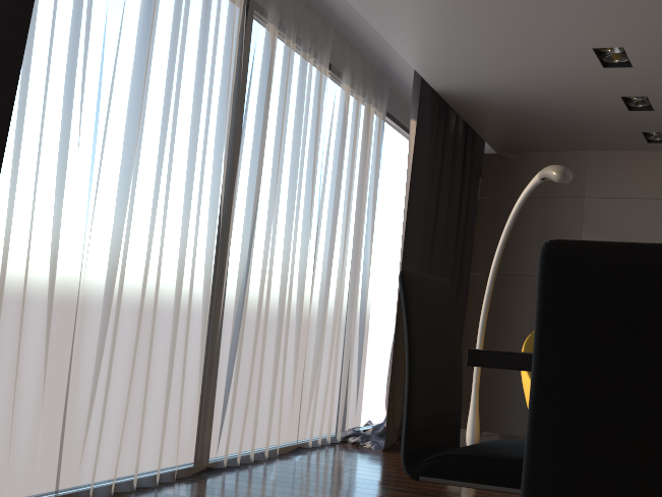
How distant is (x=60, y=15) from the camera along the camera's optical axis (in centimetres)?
358

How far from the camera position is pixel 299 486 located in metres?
4.48

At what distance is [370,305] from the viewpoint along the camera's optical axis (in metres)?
6.73

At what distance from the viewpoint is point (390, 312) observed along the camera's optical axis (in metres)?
7.40

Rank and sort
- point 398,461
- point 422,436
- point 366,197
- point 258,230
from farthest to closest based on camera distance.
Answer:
point 366,197
point 398,461
point 258,230
point 422,436

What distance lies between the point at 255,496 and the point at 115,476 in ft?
2.03

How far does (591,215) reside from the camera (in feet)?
24.3

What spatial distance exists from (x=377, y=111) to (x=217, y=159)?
7.61ft

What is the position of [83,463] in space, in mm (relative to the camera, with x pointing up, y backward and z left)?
(-870, -3807, 982)

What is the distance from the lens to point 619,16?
4.46 metres

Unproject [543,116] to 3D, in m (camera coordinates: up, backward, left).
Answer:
(0.99, -6.58, -1.58)

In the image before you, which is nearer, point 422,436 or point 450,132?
point 422,436

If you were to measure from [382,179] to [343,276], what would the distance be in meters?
1.17

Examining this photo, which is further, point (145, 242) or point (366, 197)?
point (366, 197)

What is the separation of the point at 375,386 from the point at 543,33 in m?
3.34

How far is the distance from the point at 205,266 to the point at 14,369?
1281 millimetres

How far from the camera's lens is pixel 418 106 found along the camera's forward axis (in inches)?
256

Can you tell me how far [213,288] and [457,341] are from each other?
216 cm

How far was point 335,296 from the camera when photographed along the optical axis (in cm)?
606

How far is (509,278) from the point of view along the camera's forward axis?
778cm

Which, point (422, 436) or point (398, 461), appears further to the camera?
point (398, 461)

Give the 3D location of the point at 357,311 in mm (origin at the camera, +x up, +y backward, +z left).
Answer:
(-452, -6521, -192)

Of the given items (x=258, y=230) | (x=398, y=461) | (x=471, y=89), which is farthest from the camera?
(x=471, y=89)
